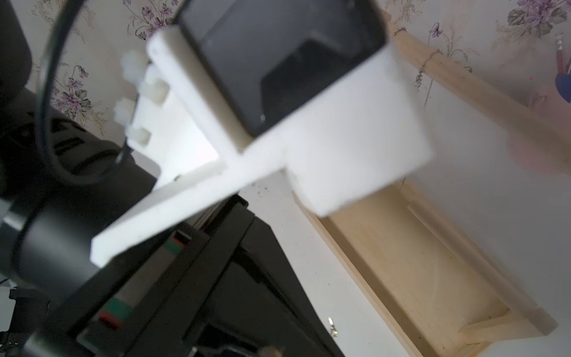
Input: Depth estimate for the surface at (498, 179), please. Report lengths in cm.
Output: 45.7 cm.
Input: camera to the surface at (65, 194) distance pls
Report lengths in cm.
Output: 9.1 cm.
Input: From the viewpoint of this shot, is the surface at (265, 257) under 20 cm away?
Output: Yes.
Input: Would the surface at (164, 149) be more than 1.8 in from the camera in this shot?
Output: Yes.
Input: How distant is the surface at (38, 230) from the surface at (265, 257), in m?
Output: 0.075 m.
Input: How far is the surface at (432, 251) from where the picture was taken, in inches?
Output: 16.4 in.
